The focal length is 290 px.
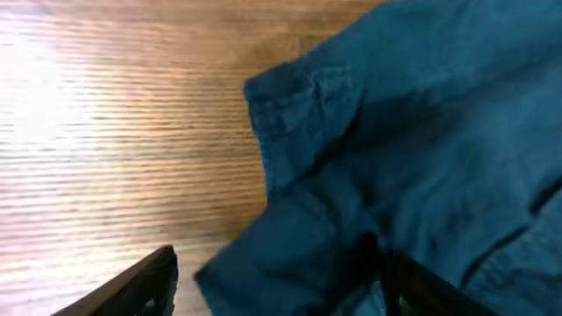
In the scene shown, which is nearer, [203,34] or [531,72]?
[203,34]

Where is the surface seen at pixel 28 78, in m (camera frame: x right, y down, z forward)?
(-0.090, -0.028, 0.100)

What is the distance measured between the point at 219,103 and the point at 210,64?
0.016 meters

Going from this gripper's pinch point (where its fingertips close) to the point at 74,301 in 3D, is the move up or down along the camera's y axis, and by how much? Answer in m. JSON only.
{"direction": "down", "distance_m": 0.023}

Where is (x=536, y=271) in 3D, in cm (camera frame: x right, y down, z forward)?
(14.6, 6.5, 16.2)

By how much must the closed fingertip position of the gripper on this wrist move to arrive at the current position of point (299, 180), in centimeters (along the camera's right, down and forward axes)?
(0.8, -2.4, 3.2)

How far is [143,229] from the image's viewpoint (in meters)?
0.116

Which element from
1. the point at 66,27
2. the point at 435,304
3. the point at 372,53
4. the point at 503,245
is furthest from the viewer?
the point at 503,245

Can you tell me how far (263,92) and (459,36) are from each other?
0.328ft

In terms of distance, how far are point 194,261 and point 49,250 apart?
0.178 ft

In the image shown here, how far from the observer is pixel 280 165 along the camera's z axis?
124 mm

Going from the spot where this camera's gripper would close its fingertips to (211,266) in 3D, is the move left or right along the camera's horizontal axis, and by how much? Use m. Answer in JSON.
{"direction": "left", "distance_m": 0.030}

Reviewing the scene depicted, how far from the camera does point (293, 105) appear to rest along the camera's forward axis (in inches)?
4.72

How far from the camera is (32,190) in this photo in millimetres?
104

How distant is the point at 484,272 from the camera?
0.155m

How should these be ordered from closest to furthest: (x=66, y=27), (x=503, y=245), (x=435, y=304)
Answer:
(x=435, y=304)
(x=66, y=27)
(x=503, y=245)

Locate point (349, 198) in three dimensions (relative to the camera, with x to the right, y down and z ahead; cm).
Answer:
(3.1, 1.8, 13.2)

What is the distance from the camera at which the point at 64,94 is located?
103mm

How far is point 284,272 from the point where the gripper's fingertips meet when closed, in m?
0.040

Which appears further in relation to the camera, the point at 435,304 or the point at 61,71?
the point at 61,71

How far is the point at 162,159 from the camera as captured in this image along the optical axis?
11.5 centimetres

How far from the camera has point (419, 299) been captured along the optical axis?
7.1 cm

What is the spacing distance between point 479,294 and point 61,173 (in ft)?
0.692

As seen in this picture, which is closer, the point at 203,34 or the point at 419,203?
the point at 203,34

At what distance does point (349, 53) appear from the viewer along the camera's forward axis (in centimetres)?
12.5

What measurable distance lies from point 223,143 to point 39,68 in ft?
0.228

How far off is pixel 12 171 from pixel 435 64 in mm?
181
